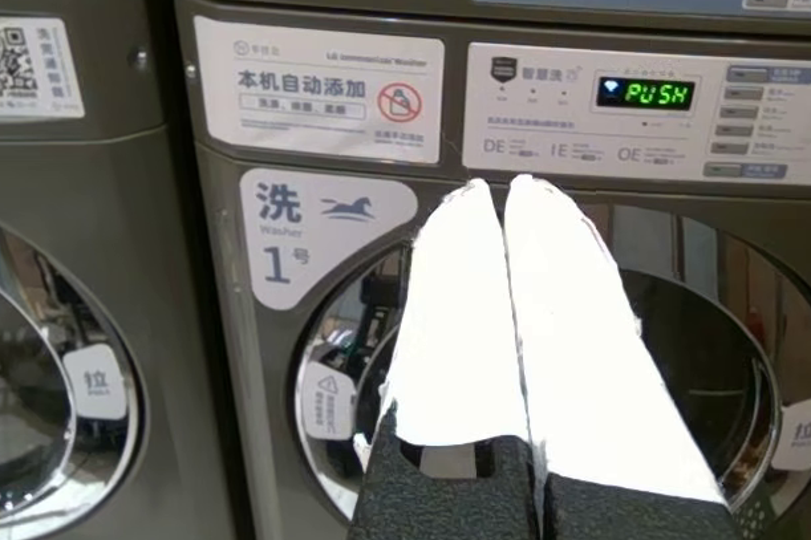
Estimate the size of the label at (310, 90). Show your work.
Physical span ≈ 19.0 cm
Opposite edges: (200, 80), (439, 103)
Span in the image = √((439 - 200)² + (103 - 80)²) = 240 px
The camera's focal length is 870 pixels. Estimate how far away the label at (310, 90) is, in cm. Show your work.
Distance = focal length · physical span / span in the image = 870 · 19.0 / 240 = 68.9 cm
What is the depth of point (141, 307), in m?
0.847
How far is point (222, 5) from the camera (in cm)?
63.8
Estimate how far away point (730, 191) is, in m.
0.688
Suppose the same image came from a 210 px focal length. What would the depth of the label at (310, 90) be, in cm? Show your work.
Distance = focal length · physical span / span in the image = 210 · 19.0 / 240 = 16.6 cm
